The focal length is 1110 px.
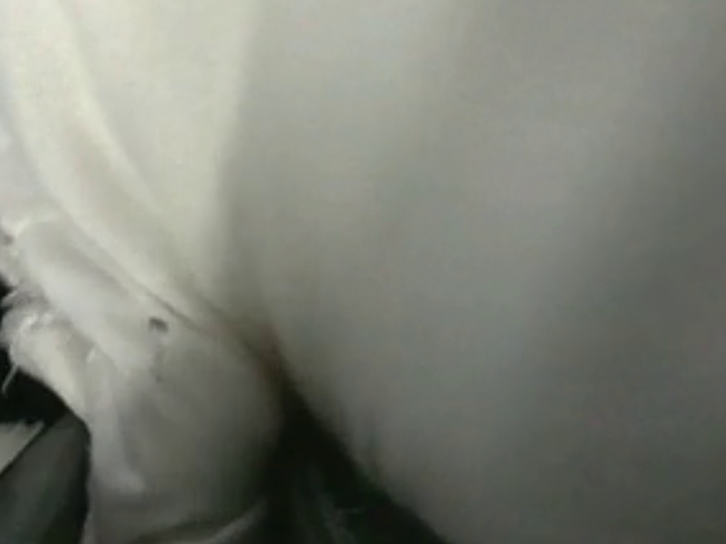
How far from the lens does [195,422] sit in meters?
0.120

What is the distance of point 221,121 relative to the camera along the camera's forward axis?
126 millimetres

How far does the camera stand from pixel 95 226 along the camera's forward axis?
5.05 inches

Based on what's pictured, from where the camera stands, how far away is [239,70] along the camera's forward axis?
12.5cm

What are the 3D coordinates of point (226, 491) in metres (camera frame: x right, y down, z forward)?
(-0.015, 0.024, 0.121)

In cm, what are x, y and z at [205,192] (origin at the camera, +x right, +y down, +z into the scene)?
(-1.8, -0.9, 12.6)

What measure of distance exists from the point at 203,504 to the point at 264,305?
23mm

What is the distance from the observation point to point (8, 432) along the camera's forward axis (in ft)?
0.418

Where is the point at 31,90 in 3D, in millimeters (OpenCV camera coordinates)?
(-41, -22, 132)

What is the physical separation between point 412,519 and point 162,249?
0.139 ft

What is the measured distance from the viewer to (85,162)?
129 mm

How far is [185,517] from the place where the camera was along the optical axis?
4.63 inches

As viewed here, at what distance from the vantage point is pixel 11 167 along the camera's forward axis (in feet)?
0.435

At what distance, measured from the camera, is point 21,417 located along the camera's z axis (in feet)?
0.421
